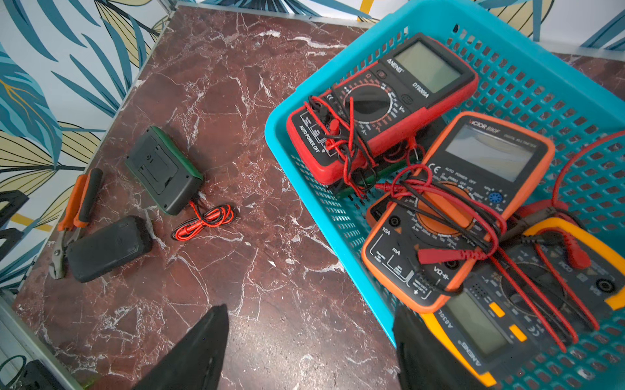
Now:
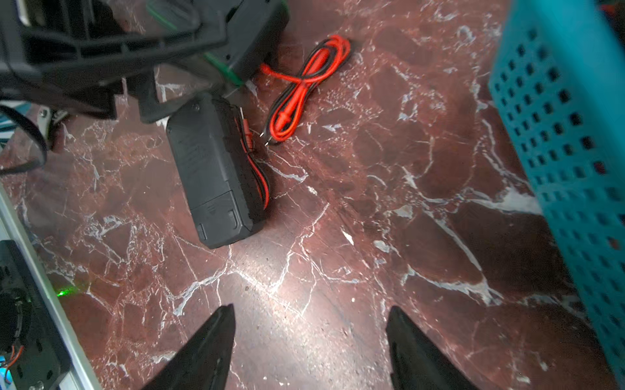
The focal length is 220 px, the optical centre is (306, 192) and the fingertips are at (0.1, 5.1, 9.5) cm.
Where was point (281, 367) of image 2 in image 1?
[252, 358]
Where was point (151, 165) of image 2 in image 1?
[145, 262]
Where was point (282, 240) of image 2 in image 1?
[237, 278]
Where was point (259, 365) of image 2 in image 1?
[239, 364]
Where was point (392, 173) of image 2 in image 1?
[285, 220]
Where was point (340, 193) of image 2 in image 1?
[263, 240]
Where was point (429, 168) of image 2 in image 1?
[302, 212]
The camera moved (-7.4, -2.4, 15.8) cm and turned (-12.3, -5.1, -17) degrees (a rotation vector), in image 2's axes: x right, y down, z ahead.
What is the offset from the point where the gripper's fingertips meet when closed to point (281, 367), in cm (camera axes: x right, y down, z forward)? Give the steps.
In image 1: (252, 358)
Lens distortion: small
Corrected for the turn = (252, 358) rotated by (12.3, 5.1, 17) degrees = (244, 275)
Parallax in y = 275 - 367 = -92 px
Pixels from centre = 275 - 192 = 83 px
Depth = (focal length × move down - pixels from centre × move ahead) / parallax = (220 × (-2.4) - 83 × 15.8) / (-92) = (-528 - 1311.4) / (-92) = -1839.4 / (-92) = 20.0 cm
Right of the camera ≈ -2.4 cm
Down from the camera ≈ 14.9 cm
Offset = (right, down, depth) - fingertips = (-2.4, 14.9, 20.0) - (0.1, 5.1, 9.5) = (-2.5, 9.8, 10.5) cm
Would the fingertips close on that exact spot? no
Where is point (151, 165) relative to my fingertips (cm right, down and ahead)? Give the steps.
In image 1: (145, 262)
Lens distortion: small
Corrected for the turn = (145, 262) rotated by (12.3, 5.1, 17) degrees = (171, 168)
Parallax in x = 171 - 151 = 20 px
Pixels from centre = 171 - 306 = -135 px
Depth = (focal length × move right - pixels from centre × move ahead) / parallax = (220 × (-7.4) - (-135) × 15.8) / 20 = (-1628 - (-2133)) / 20 = 505 / 20 = 25.2 cm
Right of the camera ≈ -17.8 cm
Down from the camera ≈ -2.8 cm
Offset = (right, down, depth) - fingertips = (-17.8, -2.8, 25.2) - (0.1, 5.1, 9.5) = (-17.9, -7.9, 15.7) cm
Would the fingertips close on that exact spot? no
